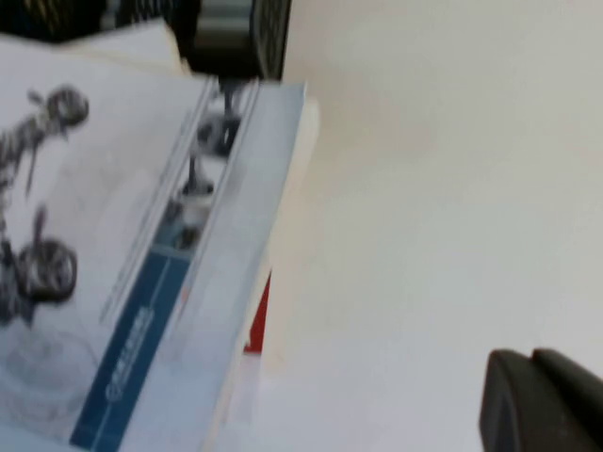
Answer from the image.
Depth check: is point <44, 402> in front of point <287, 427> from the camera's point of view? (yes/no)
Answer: yes
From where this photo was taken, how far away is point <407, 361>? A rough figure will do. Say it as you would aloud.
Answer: fourteen inches
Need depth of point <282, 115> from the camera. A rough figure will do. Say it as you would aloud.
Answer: eleven inches
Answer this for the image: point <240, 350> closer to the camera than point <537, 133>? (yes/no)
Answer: yes
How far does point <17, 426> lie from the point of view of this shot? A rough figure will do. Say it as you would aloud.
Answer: nine inches
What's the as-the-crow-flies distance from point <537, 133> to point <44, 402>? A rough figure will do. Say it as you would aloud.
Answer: fourteen inches
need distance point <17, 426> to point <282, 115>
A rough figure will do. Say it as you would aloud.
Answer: seven inches
